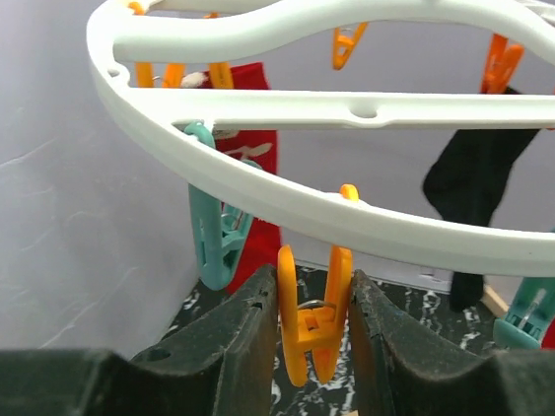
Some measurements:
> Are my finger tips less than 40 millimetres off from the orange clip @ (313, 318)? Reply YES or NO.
YES.
